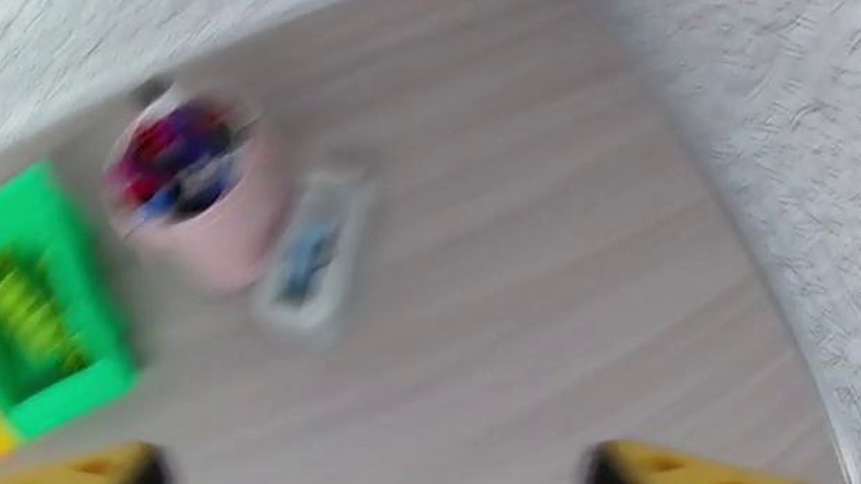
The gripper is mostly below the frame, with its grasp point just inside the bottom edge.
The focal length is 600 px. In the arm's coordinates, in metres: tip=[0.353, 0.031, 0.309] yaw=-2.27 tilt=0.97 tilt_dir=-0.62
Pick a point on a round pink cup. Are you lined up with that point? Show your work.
Round pink cup: pixel (216, 225)
Where the gripper would land, going straight down: (452, 478)
Offset right in the picture: about -0.132 m
Offset up in the picture: about 0.146 m
Picture right, in the arm's axes = (cos(yaw), sin(yaw)) = (cos(-2.27), sin(-2.27)) = (-0.644, -0.765)
Picture up, in the arm's axes = (-sin(yaw), cos(yaw)) = (0.765, -0.644)
Move = offset right * picture right + offset up * picture up = -0.132 * (-0.644, -0.765) + 0.146 * (0.765, -0.644) = (0.197, 0.007) m
Target = tip + move = (0.353, 0.031) + (0.197, 0.007) = (0.550, 0.038) m
Distance to move = sqrt(0.197^2 + 0.007^2) = 0.197 m
Lined up (within 0.02 m)? 0.197 >= 0.02, so no
